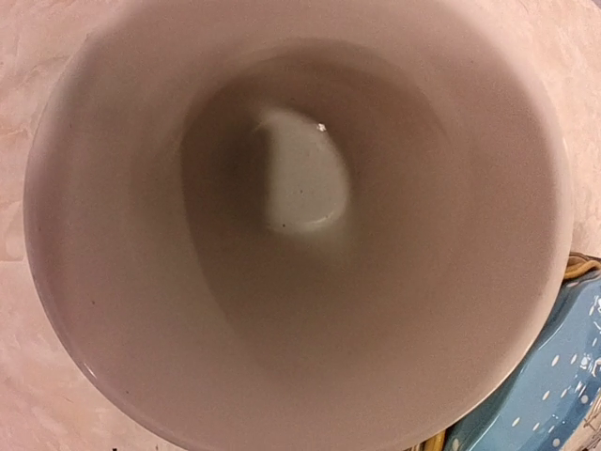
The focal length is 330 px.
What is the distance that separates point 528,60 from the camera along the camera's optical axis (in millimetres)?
164

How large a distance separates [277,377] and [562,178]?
0.257 feet

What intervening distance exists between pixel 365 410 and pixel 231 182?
9.1cm

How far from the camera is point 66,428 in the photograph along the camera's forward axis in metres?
0.142

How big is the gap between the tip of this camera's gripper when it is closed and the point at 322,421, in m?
0.033

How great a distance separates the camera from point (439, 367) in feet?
0.206

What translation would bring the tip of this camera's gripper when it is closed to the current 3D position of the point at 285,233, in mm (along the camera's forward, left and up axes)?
(39, 8, 48)

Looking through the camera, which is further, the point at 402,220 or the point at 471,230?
the point at 402,220

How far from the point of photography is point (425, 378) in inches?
2.48

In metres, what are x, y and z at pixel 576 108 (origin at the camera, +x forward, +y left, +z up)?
(0.185, -0.214, 0.091)

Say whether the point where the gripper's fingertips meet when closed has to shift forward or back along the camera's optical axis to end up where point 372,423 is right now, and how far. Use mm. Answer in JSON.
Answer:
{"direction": "back", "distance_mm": 35}

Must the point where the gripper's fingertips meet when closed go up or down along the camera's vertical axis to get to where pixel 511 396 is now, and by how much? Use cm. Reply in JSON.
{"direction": "down", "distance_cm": 2.6}

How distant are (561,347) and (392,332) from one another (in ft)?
0.526

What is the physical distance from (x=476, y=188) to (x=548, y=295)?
3.1 centimetres

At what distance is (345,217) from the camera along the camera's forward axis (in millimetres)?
130

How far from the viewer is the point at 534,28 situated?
0.161 m

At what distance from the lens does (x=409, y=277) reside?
0.086 m

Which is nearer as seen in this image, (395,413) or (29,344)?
(395,413)

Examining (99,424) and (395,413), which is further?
(99,424)

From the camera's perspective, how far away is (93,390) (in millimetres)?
142

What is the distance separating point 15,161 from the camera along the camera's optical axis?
111 millimetres

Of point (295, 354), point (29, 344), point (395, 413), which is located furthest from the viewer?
point (29, 344)

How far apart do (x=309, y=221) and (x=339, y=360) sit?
0.068 metres

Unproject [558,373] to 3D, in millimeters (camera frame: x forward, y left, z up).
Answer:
(158, -170, -97)

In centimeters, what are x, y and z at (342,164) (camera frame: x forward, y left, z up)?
(13.1, -1.6, 2.5)

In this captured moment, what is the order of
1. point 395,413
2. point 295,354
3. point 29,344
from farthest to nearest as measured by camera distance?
point 29,344 → point 295,354 → point 395,413

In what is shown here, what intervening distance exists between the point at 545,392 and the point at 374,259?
0.178 m
